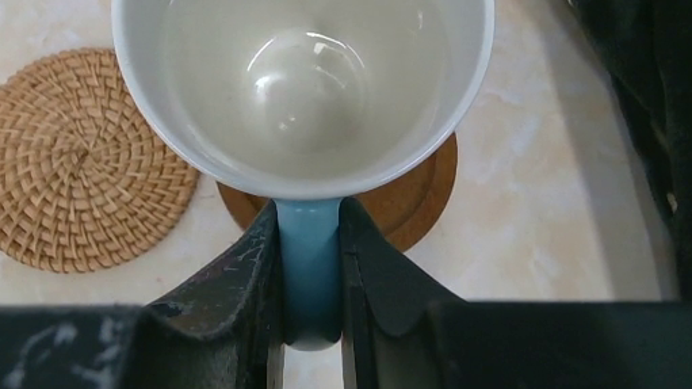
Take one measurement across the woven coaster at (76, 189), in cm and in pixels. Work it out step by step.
Real size ≈ 9.5 cm
Edge pixels: (7, 83), (130, 259)
Size in pixels = sqrt((130 - 7)^2 + (259 - 83)^2) = 215 px
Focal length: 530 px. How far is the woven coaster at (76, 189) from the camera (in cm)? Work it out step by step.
Distance from the camera = focal length * real size / size in pixels = 530 * 9.5 / 215 = 23.4 cm
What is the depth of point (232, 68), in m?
0.148
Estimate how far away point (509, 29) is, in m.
0.274
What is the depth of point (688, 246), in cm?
21.7
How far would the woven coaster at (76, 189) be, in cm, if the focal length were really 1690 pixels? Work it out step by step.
Distance from the camera = focal length * real size / size in pixels = 1690 * 9.5 / 215 = 74.7 cm
